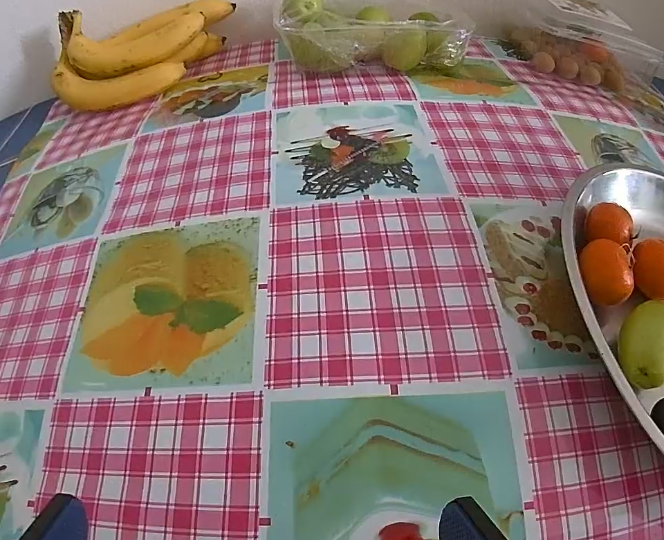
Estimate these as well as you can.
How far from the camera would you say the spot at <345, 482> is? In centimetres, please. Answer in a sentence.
In camera coordinates, the spot at <345, 482> has a depth of 16.6 centimetres.

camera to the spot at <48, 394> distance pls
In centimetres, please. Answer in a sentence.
From the viewpoint of this photo, the spot at <48, 394> is 19.8 centimetres away.

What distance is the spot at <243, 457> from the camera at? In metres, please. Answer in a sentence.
The camera is separated from the spot at <243, 457> by 0.175 metres.

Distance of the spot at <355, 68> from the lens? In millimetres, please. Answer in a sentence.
The spot at <355, 68> sits 387 millimetres from the camera.

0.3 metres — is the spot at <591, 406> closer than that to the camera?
Yes

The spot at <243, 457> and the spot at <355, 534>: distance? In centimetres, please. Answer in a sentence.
The spot at <243, 457> and the spot at <355, 534> sit about 6.2 centimetres from each other.

